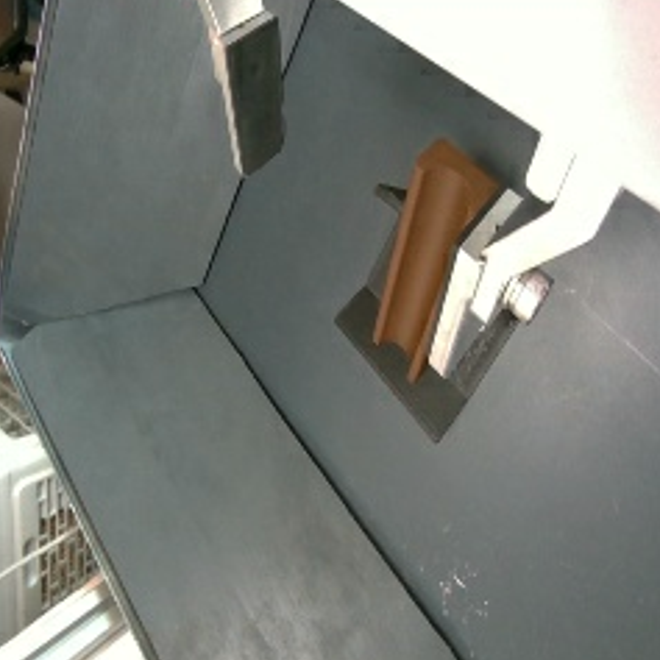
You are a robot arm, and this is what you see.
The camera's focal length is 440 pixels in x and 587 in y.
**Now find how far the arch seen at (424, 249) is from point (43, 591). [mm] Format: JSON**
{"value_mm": 1008}

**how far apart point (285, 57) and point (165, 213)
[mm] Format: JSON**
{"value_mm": 183}

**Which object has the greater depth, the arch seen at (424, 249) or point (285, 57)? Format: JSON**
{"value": "point (285, 57)"}

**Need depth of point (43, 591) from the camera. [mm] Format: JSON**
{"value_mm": 902}

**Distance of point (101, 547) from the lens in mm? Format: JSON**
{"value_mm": 436}

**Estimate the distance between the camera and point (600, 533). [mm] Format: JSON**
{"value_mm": 333}

